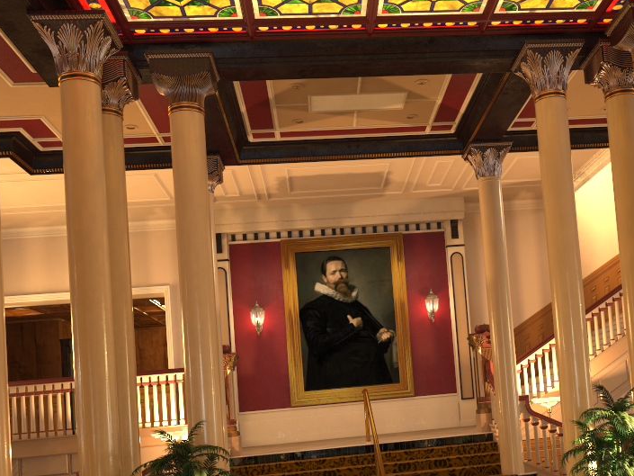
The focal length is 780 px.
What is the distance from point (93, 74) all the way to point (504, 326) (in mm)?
6501

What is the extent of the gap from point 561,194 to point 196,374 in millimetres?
4289

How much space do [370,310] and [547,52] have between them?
8.50 meters

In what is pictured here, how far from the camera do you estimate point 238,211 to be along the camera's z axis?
53.6 feet

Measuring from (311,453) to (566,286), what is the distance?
17.9 feet

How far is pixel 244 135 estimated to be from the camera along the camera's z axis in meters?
11.8

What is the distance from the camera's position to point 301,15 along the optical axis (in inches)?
338

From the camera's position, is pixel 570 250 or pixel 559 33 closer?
pixel 570 250

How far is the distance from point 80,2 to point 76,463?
707 centimetres

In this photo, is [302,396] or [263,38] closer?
[263,38]

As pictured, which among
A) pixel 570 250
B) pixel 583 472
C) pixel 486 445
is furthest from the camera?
pixel 486 445

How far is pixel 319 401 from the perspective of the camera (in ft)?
52.0

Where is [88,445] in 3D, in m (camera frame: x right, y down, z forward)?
(-1.99, 1.85, 7.07)

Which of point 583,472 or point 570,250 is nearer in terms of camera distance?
point 583,472

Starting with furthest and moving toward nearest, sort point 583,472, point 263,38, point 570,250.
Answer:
point 263,38 → point 570,250 → point 583,472

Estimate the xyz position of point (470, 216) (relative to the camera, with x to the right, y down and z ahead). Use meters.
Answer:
(3.32, -0.48, 16.95)

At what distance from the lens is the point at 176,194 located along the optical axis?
847 cm

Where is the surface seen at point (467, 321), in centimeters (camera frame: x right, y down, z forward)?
(315, 173, 1610)

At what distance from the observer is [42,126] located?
37.1 feet

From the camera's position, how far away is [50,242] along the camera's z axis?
16869 millimetres

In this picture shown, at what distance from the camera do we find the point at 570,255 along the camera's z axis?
27.1 feet

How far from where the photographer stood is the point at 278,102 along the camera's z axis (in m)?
10.8

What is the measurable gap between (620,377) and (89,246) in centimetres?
897
